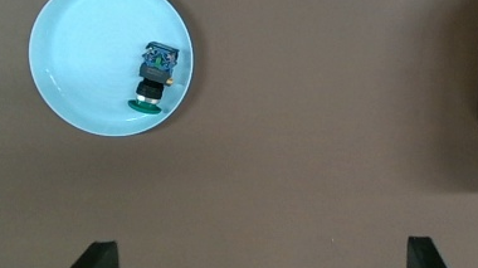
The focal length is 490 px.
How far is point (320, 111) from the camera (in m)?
0.595
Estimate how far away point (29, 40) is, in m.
0.569
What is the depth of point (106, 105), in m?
0.580
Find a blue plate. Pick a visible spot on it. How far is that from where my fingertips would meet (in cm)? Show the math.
Where the fingertips would meet: at (266, 247), depth ≈ 16.4 cm
Blue plate: at (93, 32), depth ≈ 56.9 cm
Ahead = object depth - fingertip depth = 56.9 - 16.4 = 40.5 cm
Right of the fingertips ≈ -22.8 cm
Down from the fingertips ≈ -9.9 cm
Total distance = sqrt(ahead^2 + right^2 + down^2) = sqrt(40.5^2 + (-22.8)^2 + (-9.9)^2) = 47.5 cm
